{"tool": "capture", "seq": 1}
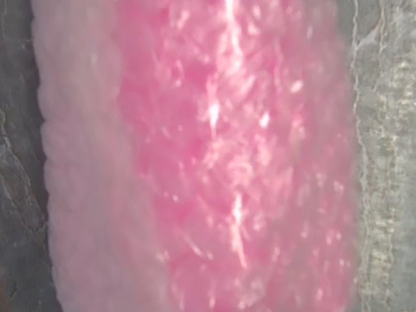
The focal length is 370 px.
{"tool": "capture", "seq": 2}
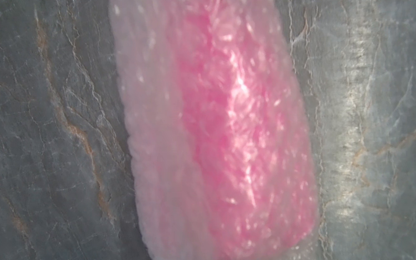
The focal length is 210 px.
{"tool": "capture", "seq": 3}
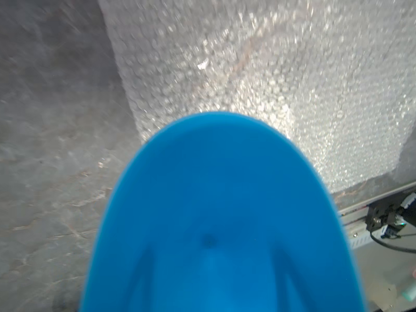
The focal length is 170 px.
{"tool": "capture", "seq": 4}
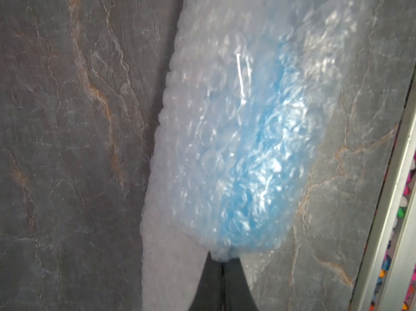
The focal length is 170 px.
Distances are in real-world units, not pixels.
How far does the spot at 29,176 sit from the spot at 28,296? About 0.125 m.
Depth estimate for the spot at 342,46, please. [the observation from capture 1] About 0.153 m.
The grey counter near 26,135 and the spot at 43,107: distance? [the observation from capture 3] About 0.031 m.
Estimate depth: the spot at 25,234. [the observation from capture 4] About 0.193 m.
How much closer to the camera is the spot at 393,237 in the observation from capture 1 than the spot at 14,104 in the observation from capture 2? 0.046 m.
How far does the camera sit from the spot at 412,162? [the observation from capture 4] About 0.147 m.
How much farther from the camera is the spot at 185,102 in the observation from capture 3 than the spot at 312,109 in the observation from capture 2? 0.045 m.
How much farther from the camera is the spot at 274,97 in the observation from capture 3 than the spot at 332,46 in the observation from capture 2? 0.072 m.
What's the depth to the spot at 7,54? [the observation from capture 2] About 0.205 m.
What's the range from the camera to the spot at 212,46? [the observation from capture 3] About 0.172 m.
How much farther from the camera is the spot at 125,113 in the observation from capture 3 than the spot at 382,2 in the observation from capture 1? 0.026 m.
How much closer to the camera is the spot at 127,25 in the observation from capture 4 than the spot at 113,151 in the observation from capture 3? 0.033 m.
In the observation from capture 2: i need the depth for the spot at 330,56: About 0.136 m.
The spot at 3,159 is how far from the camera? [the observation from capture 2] About 0.215 m.
